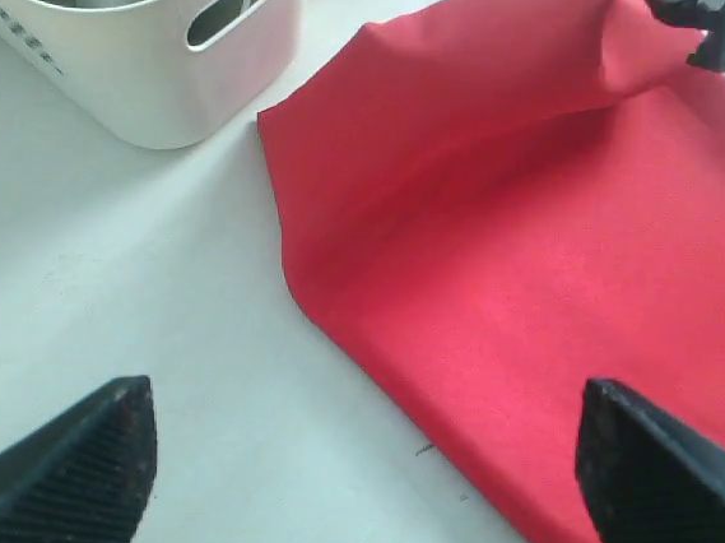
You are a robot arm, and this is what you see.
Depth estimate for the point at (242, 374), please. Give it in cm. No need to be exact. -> 37cm
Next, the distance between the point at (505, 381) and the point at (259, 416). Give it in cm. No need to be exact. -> 14cm
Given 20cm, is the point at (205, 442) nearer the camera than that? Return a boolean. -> False
